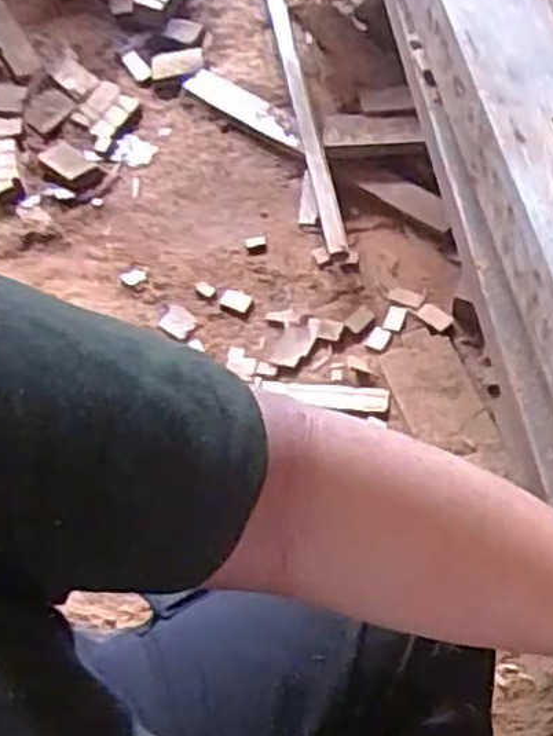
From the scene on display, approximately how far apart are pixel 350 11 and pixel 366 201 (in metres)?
0.375

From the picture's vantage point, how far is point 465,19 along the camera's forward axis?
2.727ft

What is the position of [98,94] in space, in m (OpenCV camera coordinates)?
(-0.250, -0.391, 1.428)

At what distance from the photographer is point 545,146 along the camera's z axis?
30.42 inches

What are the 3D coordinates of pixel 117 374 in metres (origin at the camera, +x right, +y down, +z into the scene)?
(-0.054, 0.005, 0.322)

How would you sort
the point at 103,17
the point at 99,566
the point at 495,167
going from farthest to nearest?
the point at 103,17 → the point at 495,167 → the point at 99,566

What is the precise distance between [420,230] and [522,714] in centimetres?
65.9

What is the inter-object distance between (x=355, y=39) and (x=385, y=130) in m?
0.245

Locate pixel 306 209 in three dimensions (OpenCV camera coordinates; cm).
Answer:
(4.8, -20.9, 124.0)

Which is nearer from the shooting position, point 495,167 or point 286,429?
point 286,429

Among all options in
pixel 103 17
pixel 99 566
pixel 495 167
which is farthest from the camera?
pixel 103 17

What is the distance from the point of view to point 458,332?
3.491 ft

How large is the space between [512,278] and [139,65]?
3.001ft

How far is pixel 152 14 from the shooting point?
4.895 ft

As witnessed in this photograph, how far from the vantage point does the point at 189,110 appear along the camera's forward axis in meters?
1.388

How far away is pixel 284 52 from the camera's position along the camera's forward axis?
1338mm

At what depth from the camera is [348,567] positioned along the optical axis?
1.199ft

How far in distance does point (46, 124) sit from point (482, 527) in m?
1.205

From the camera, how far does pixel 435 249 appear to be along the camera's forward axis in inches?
45.56

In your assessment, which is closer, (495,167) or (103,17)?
(495,167)

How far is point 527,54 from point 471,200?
180 millimetres

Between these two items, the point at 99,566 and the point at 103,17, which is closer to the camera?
the point at 99,566

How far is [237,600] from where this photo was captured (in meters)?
0.659
